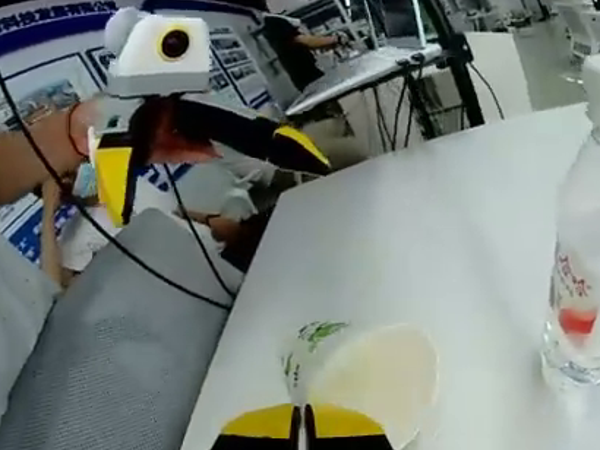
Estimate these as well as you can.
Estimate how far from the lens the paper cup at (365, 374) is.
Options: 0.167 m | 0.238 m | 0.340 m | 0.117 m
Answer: 0.117 m
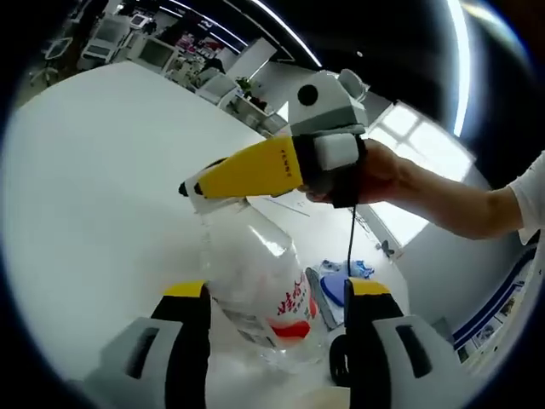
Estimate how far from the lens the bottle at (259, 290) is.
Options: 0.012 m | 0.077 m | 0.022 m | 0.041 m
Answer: 0.077 m
